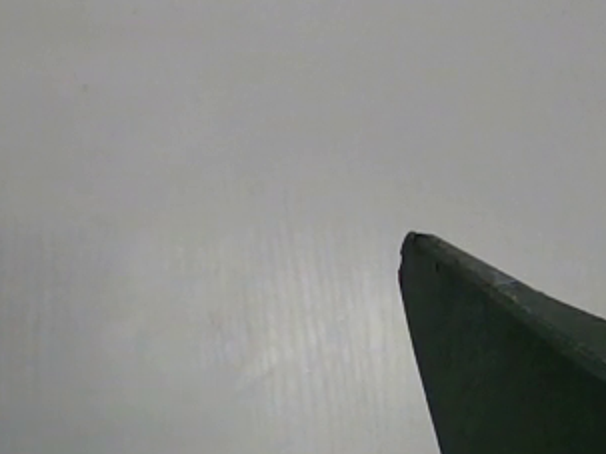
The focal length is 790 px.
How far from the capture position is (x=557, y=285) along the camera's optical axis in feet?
1.111

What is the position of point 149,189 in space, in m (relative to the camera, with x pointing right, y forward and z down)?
(-0.060, 0.301, -0.015)

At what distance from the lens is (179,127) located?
307mm

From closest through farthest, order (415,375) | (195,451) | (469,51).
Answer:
1. (195,451)
2. (415,375)
3. (469,51)

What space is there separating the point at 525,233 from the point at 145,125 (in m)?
0.160

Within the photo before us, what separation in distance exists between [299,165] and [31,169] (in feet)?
0.347

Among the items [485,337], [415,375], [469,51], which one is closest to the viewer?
[485,337]

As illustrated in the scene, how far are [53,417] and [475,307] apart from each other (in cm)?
20.9

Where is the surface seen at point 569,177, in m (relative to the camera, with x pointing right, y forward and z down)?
(0.109, 0.346, -0.022)

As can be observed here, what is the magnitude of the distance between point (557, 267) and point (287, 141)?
121 mm

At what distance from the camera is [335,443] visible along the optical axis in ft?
1.013

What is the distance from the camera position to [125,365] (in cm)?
29.2

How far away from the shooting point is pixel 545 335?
10.1 centimetres

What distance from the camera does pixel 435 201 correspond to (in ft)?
1.083

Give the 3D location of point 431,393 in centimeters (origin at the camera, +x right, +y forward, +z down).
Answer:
(2.1, 14.1, 2.8)

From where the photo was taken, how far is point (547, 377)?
9.9 centimetres

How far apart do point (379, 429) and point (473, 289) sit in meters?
0.204

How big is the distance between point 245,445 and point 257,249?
0.240 feet

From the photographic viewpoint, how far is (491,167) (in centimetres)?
33.8

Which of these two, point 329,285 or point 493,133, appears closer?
point 329,285

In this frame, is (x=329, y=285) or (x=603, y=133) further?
(x=603, y=133)

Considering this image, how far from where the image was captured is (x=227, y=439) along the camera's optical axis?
29.9 cm
